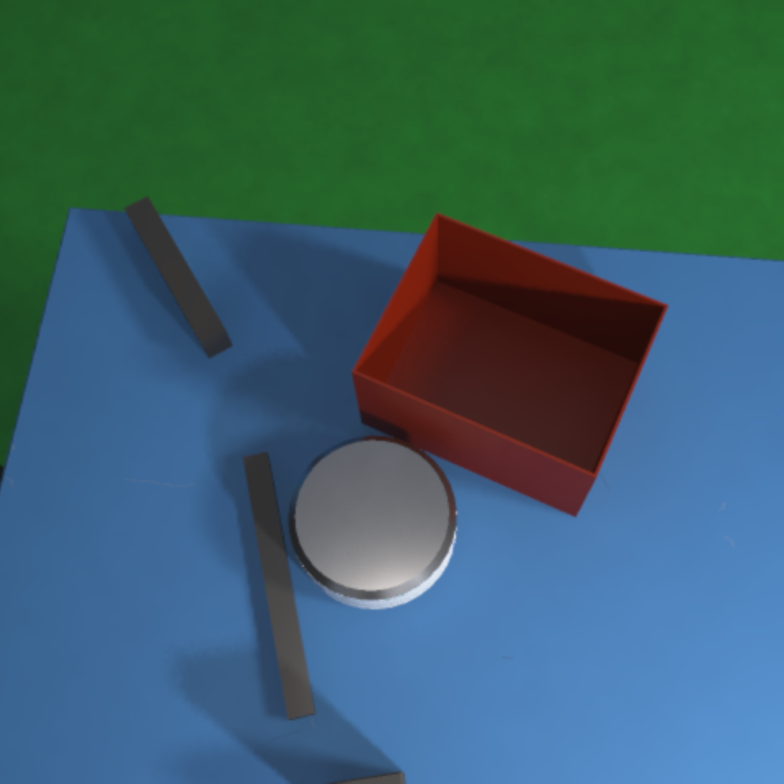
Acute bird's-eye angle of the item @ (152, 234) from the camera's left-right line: 60 degrees
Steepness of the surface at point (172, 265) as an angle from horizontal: 0 degrees
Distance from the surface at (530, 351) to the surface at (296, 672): 21.6 cm
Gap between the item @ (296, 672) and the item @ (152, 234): 6.6 cm
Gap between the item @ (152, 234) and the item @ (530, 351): 8.7 cm
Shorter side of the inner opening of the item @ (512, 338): 9.6 cm
